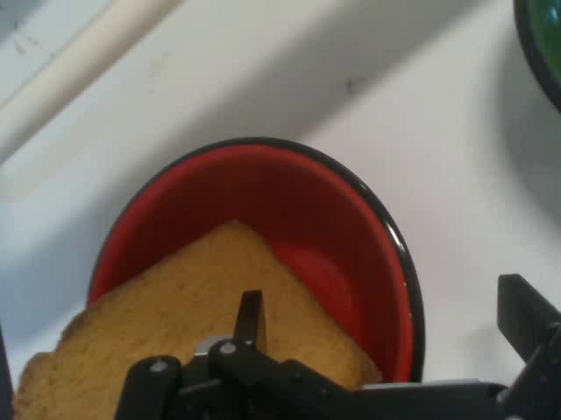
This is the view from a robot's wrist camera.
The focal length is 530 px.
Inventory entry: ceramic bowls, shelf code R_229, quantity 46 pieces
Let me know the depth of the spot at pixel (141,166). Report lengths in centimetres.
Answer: 32.6 centimeters
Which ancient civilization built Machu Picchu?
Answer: Machu Picchu was built by the Inca in the 15th century.
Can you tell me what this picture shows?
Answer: A black robot gripper is over a red bowl with a dark rim that has a flat, golden-brown, bread-like piece in it, on a white surface with part of a green, dark-rimmed object at the upper right.
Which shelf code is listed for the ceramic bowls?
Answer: Shelf code R_229.
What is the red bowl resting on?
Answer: The red bowl is resting on a white surface.
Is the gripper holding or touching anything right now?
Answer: The gripper is over the golden-brown, bread-like piece, but it isn't clear whether it is touching it.
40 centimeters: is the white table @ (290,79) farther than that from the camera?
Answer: nope
